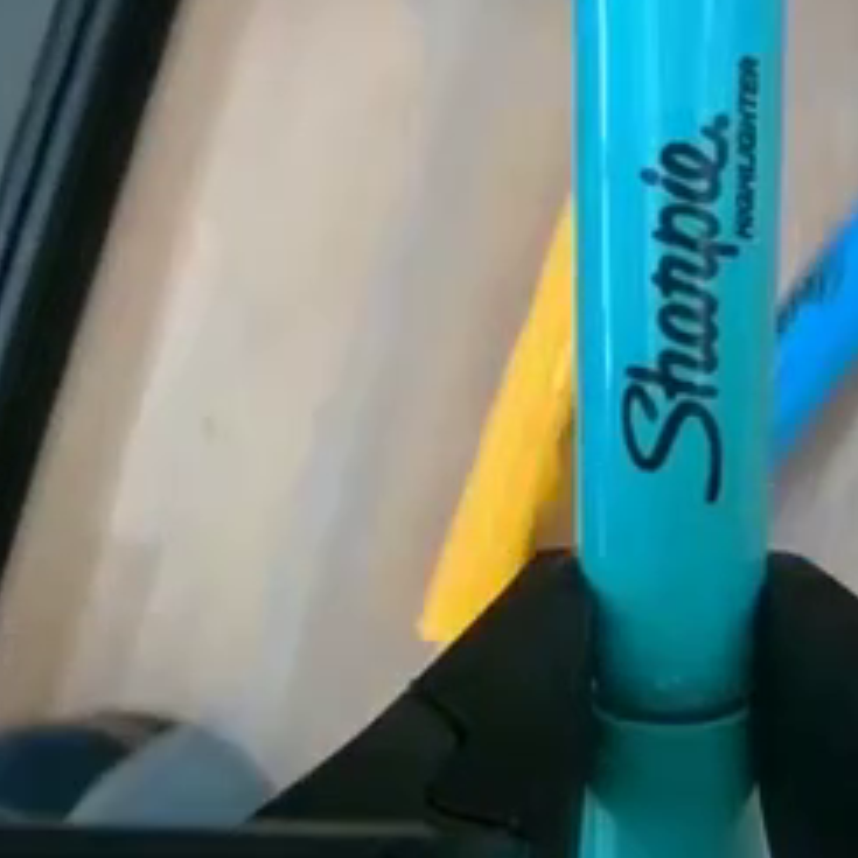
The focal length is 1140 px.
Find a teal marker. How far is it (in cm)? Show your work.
Location: (667, 299)
Edge pixels: (578, 385), (771, 389)
Size in the image = sqrt((771 - 578)^2 + (389 - 385)^2) = 193 px
True size: about 1.6 cm
Depth = focal length * true size / size in the image = 1140 * 1.6 / 193 = 9.5 cm
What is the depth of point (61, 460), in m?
0.300
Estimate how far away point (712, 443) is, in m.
0.092
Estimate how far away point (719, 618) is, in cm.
9.4
